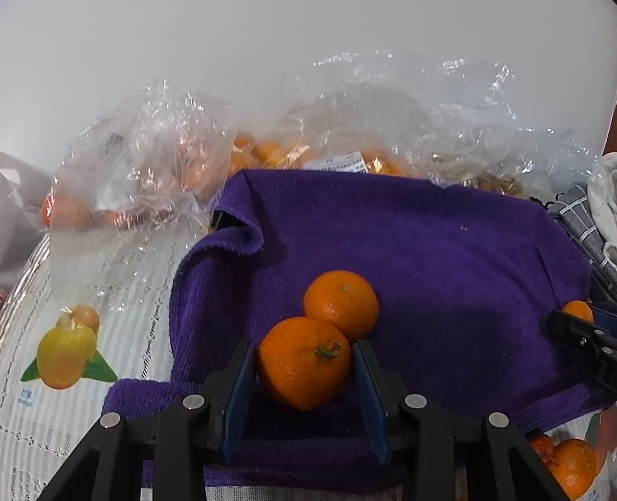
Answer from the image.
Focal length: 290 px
Camera distance of the purple towel at 448,268? Answer in a sentence.
It's roughly 202 millimeters from the lens.

What's the range from the camera to the point at 441,216? Answer in a sentence.
The point at 441,216 sits about 244 millimeters away.

Could you tell me how far apart the green stem at 328,351 and the purple towel at 448,268 really are? Tell me briefly.
approx 142 millimeters

what's the real distance the loose orange at 341,305 to the point at 301,146
Tell me briefly.
~158 millimeters

depth from camera for the green stem at 328,351
Answer in a sentence.
Its depth is about 105 millimeters.

I need the actual distance from the point at 441,216 to the point at 73,399, not the on-screen one. Tell me briefly.
315 millimeters or so.

